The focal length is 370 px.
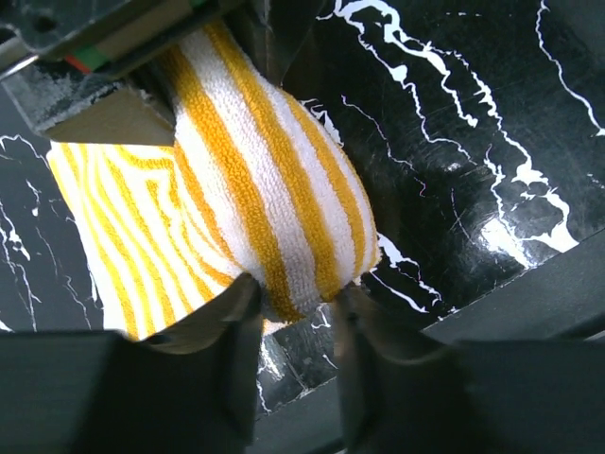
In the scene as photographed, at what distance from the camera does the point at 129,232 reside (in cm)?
18.0

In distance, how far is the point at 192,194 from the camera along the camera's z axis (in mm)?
121

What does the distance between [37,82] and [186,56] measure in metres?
0.041

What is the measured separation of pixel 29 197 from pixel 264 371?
10.02 inches

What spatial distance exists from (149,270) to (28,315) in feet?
0.527

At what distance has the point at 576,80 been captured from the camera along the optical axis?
14.2 cm

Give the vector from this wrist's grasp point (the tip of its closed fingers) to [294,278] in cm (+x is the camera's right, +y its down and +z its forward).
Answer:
(-0.1, -0.3, -2.7)

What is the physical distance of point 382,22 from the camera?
165 mm

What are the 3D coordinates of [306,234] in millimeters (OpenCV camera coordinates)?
(1, 1, 119)

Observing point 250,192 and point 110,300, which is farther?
point 110,300

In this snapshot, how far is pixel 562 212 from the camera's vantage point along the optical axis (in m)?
0.147

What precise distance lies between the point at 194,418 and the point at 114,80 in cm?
6.8

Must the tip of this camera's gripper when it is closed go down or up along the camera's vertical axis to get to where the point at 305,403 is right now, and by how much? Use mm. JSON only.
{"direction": "down", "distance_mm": 74}

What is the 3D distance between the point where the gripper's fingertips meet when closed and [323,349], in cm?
5.9

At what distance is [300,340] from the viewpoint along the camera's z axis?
0.193m

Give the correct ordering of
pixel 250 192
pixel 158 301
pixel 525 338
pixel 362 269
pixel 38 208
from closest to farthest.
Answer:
pixel 250 192 → pixel 362 269 → pixel 525 338 → pixel 158 301 → pixel 38 208

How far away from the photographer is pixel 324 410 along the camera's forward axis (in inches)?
7.64

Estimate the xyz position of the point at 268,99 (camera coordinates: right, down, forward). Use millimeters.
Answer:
(-11, -41, 115)

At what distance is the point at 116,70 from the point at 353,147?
0.118 metres

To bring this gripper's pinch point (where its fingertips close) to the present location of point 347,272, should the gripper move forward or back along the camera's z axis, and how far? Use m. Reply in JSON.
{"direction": "back", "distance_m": 0.022}

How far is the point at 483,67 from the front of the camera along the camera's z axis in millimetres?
153

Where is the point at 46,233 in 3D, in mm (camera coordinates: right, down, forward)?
(-179, 2, 254)

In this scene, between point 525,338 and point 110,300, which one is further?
point 110,300

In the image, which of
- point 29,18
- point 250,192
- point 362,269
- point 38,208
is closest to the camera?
point 29,18

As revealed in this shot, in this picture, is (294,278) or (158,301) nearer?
(294,278)

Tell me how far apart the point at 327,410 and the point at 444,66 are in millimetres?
176

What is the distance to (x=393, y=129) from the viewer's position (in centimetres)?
16.7
